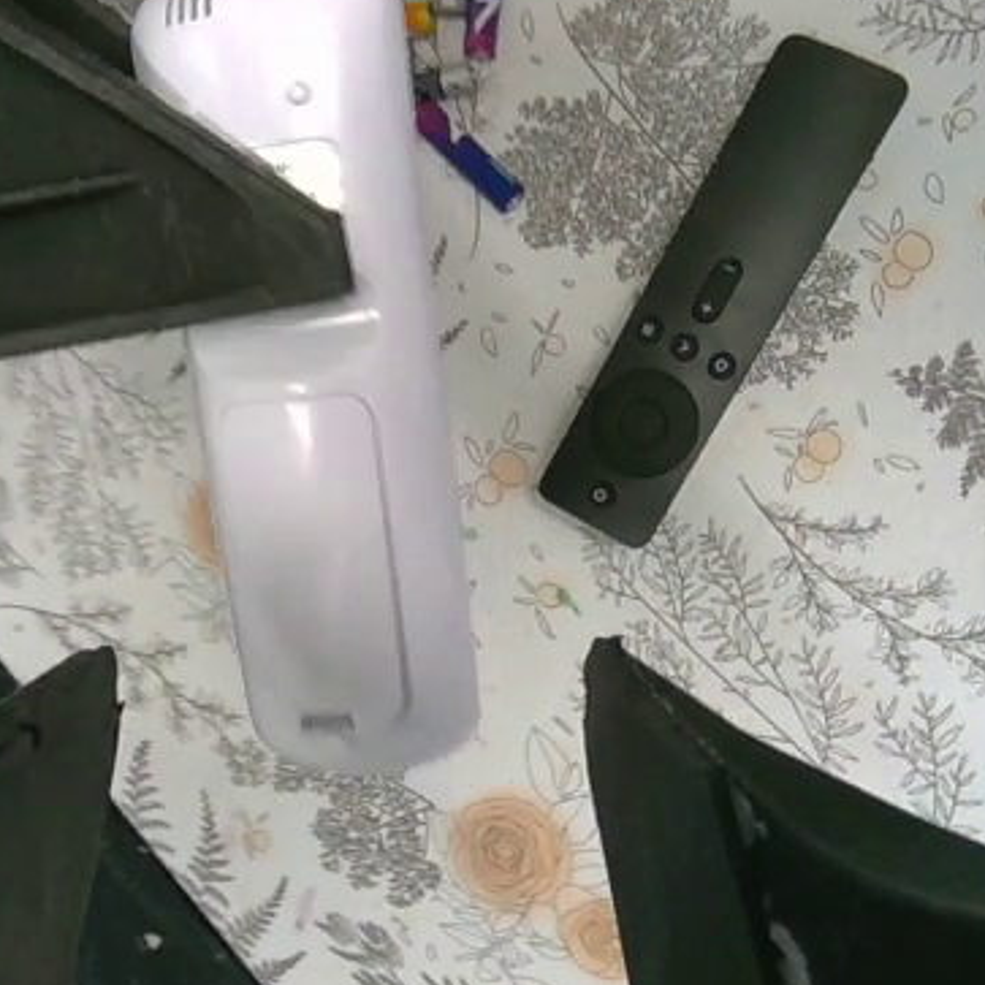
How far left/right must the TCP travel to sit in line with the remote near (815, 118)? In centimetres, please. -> Right 12.8 centimetres.
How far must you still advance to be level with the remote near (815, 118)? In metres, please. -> 0.200 metres.
